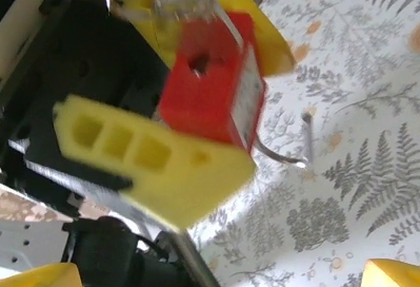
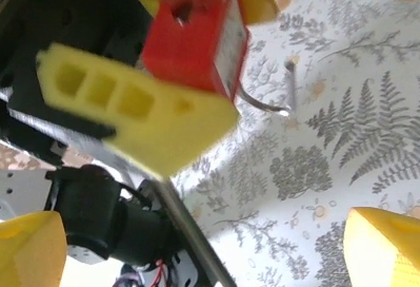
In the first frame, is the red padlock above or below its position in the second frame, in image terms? below
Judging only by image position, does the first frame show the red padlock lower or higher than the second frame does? lower
